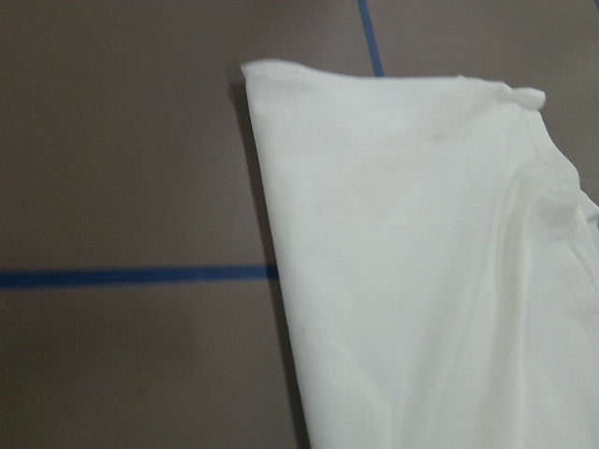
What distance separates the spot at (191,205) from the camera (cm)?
Around 27.2 cm
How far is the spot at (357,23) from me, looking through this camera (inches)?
Around 15.4 in
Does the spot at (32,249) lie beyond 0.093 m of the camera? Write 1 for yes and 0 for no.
1
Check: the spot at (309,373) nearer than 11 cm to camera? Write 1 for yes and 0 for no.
0
